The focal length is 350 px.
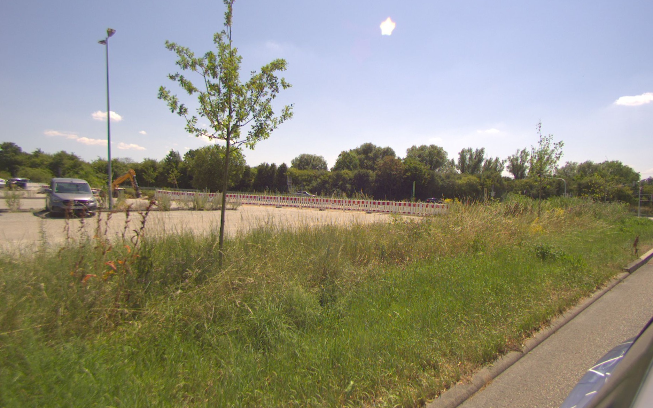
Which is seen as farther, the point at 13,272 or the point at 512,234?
the point at 512,234

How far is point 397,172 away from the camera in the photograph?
74.2m

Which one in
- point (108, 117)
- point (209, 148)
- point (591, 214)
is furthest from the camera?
point (209, 148)

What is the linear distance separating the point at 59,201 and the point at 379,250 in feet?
53.0

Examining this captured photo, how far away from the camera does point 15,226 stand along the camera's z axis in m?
12.6

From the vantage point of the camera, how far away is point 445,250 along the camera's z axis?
6.82 m

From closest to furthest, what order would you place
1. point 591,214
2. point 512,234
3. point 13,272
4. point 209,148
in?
point 13,272, point 512,234, point 591,214, point 209,148

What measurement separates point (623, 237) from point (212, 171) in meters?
44.7

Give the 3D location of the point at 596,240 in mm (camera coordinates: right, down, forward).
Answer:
(7678, 998, 9974)

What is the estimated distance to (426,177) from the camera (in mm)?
77975

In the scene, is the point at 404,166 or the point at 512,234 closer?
the point at 512,234

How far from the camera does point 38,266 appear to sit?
423 centimetres

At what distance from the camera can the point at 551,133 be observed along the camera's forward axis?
50.7ft

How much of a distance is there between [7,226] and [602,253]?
1852 cm

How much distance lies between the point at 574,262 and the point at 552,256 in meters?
0.85

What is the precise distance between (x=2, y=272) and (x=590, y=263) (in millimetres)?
9602

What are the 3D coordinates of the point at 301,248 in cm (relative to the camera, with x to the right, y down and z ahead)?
(-47, 80, 654)

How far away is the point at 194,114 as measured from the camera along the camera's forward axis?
537 cm

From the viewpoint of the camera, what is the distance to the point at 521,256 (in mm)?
7283

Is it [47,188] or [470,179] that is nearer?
[47,188]

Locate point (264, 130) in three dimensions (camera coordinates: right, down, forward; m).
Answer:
(-0.98, -1.11, 5.36)

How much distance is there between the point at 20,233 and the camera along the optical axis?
37.0ft

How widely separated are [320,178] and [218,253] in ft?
242
